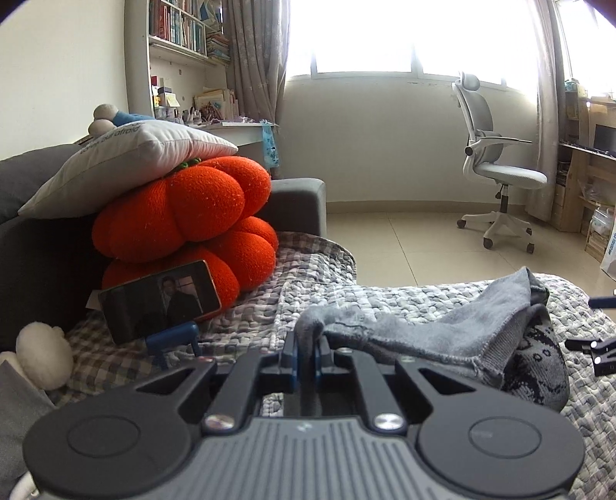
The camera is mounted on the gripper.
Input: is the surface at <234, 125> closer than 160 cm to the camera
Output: yes
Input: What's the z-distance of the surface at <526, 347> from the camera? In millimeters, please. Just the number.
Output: 219
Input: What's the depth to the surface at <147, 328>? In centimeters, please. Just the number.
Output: 33.7
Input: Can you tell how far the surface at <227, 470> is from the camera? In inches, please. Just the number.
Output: 1.7
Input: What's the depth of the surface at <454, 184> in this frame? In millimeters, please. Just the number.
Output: 1989
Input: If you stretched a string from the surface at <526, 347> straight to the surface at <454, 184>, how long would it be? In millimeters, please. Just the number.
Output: 2161
